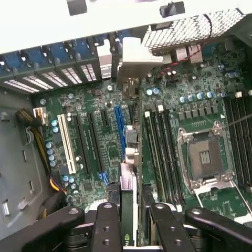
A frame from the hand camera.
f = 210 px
- Pick the nearer of the motherboard at (201, 121) and the gpu at (128, 210).
- The gpu.
- Is it the case that point (101, 70) lies farther from the camera than the memory sticks at (159, 158)?
- No.
- hey which is further back, point (158, 109) or point (58, 224)
- Point (158, 109).
